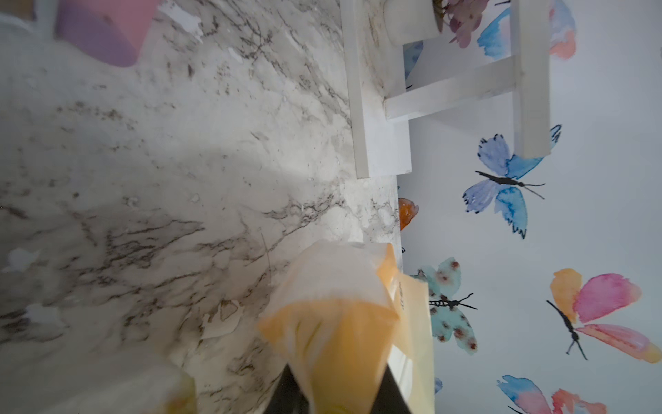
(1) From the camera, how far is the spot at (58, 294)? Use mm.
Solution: 85 mm
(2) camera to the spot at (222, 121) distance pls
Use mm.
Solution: 137 mm
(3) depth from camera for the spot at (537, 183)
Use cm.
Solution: 32.0 cm
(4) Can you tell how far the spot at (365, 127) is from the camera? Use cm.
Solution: 25.4 cm
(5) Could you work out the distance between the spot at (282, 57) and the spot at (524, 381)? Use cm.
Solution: 51.8 cm
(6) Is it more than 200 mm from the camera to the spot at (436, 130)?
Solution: yes
